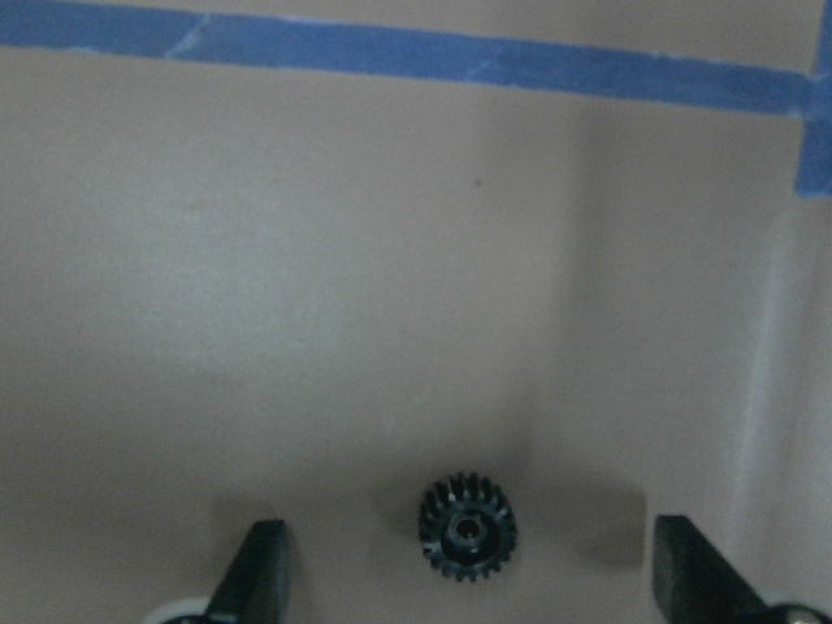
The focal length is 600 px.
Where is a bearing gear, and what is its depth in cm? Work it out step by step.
Position in the image: (466, 516)
Endpoints: (457, 476), (477, 577)
Size in pixels = √((477 - 457)² + (577 - 476)²) = 103 px
Physical size ≈ 2.3 cm
Distance = focal length × physical size / size in pixels = 600 × 2.3 / 103 = 13.4 cm
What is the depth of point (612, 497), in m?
0.15
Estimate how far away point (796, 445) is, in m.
0.15
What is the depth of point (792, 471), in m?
0.15
